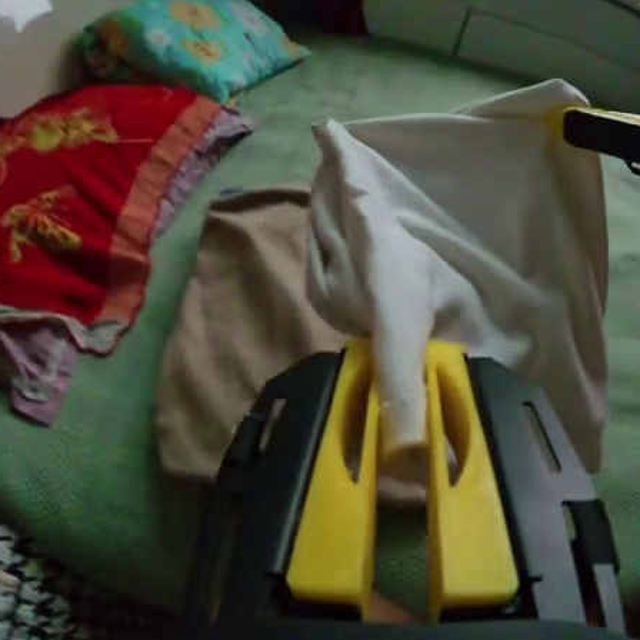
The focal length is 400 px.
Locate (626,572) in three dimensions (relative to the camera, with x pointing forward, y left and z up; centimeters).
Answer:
(28.5, -31.7, -26.9)

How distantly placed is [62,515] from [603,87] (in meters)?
2.099

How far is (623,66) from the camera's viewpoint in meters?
1.182

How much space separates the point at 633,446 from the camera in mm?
374

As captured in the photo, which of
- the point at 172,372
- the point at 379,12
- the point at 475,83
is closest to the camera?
the point at 172,372

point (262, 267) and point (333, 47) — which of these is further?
point (333, 47)

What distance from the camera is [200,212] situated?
0.624 meters

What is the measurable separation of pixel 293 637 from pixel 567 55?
1.935 metres

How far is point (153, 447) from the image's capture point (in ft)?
1.240

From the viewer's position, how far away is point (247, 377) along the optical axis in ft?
1.178

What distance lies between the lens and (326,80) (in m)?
1.029

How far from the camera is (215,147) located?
70.2 cm

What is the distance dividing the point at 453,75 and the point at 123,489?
1.453 m

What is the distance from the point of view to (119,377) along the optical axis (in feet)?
1.397

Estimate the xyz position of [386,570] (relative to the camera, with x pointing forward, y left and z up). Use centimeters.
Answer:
(32.2, -5.3, -23.1)

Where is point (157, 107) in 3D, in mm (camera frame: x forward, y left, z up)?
(646, 299, 373)

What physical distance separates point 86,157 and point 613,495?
819 millimetres

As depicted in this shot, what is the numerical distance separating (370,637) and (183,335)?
37.4 centimetres

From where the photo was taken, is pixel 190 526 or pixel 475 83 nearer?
pixel 190 526

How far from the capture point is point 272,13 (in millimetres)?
1438

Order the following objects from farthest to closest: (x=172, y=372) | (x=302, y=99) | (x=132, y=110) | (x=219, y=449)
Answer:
1. (x=302, y=99)
2. (x=132, y=110)
3. (x=172, y=372)
4. (x=219, y=449)

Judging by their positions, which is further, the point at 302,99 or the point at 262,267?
the point at 302,99

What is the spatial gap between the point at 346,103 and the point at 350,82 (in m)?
0.173
